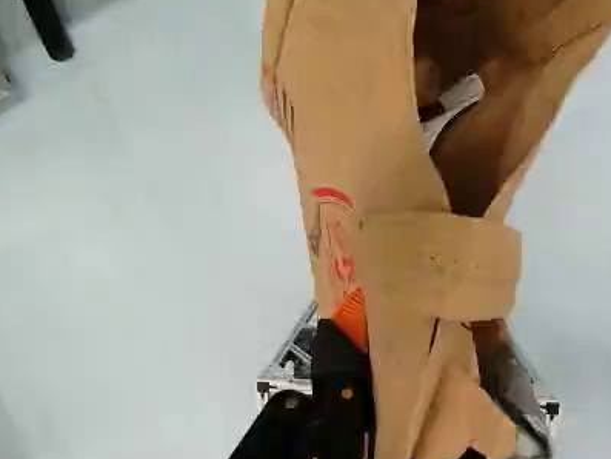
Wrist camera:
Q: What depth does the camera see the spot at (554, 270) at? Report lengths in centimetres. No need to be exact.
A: ~104 centimetres.
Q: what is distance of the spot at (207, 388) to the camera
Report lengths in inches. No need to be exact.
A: ~55 inches.
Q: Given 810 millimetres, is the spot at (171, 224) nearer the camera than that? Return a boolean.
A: False
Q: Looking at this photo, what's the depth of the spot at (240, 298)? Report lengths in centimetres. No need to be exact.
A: ~132 centimetres.
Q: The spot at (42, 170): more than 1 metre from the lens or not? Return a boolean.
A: True
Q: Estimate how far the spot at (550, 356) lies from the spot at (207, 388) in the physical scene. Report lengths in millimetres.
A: ~1219 millimetres.
